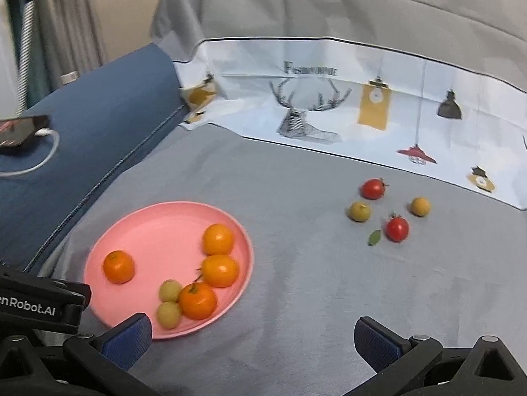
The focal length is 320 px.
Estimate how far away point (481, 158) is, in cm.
50.2
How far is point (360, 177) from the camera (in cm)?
48.1
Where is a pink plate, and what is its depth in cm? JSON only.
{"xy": [162, 236], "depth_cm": 39.0}
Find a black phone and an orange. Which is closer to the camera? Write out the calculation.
Black phone: pixel (3, 136), depth ~ 30.2 cm
Orange: pixel (117, 264), depth ~ 33.3 cm
Depths: 30.2 < 33.3
Closer: black phone
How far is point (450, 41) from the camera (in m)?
0.458
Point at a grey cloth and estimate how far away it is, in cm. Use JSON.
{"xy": [481, 266], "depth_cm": 34.6}
